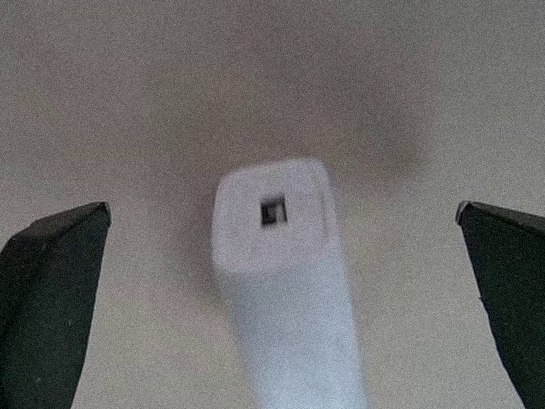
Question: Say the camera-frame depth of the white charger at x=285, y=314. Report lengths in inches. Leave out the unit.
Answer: 3.9

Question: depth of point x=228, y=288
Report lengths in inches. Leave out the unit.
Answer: 3.8

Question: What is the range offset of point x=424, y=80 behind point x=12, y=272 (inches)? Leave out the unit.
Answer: 1.7

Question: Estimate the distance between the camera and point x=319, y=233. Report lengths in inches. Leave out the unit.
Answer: 3.7

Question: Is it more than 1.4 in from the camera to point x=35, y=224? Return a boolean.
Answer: true

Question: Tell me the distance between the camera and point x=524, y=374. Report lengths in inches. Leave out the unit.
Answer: 3.4

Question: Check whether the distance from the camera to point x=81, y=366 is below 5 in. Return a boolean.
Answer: true

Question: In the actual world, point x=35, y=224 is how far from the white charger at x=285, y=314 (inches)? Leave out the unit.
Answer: 1.8

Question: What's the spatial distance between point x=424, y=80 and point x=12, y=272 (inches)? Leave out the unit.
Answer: 3.4

